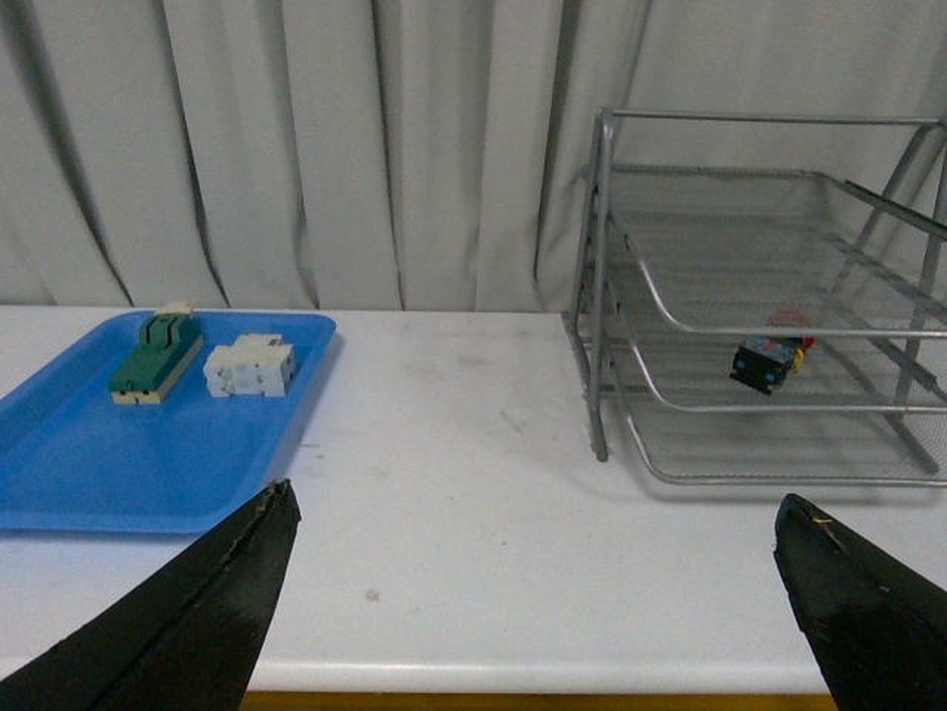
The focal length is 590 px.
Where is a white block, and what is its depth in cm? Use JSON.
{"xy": [247, 369], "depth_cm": 56.6}
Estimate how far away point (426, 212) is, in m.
0.673
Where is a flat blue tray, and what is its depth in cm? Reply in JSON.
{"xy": [89, 459], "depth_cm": 50.3}
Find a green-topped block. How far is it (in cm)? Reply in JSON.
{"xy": [154, 360], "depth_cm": 58.2}
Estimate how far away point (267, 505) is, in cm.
8.9
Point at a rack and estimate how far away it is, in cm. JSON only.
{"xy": [600, 298], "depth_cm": 51.3}
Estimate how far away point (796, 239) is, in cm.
67.0
